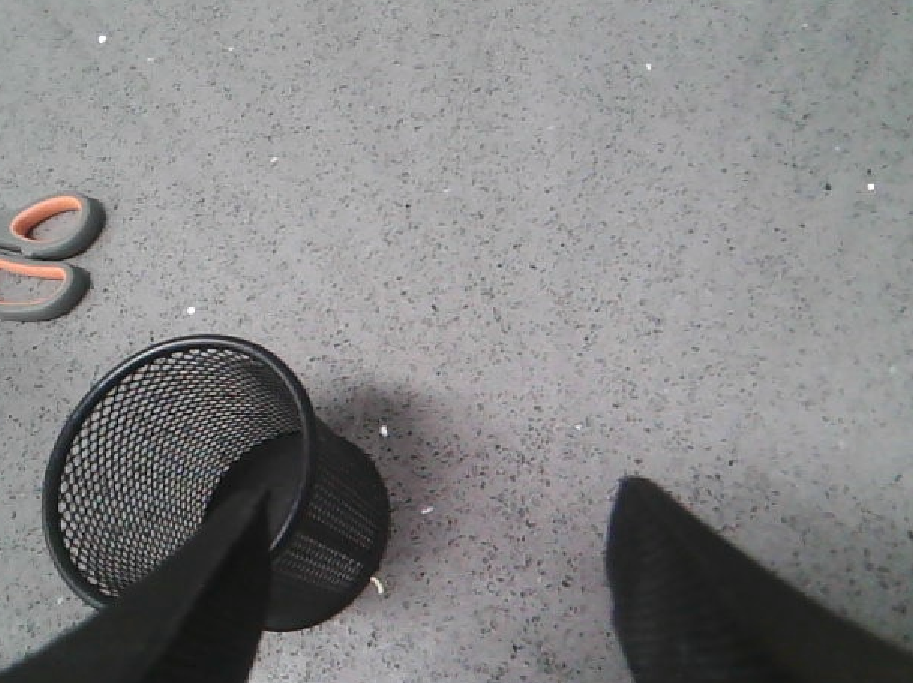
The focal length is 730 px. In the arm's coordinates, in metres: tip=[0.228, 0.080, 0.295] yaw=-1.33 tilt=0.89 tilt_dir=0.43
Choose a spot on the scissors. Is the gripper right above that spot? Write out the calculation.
Scissors: pixel (8, 231)
Going straight down, the gripper lands at: (557, 655)
Error right in the image: about -0.283 m
Error up in the image: about 0.233 m
Image right, in the arm's axes = (cos(yaw), sin(yaw)) = (cos(-1.33), sin(-1.33)) = (0.238, -0.971)
Image up, in the arm's axes = (-sin(yaw), cos(yaw)) = (0.971, 0.238)
Move = error right * image right + error up * image up = -0.283 * (0.238, -0.971) + 0.233 * (0.971, 0.238) = (0.159, 0.330) m
Target = tip + move = (0.228, 0.080) + (0.159, 0.330) = (0.387, 0.410) m
Distance to move = sqrt(0.159^2 + 0.330^2) = 0.366 m
Lined up (within 0.02 m)? 0.366 >= 0.02, so no
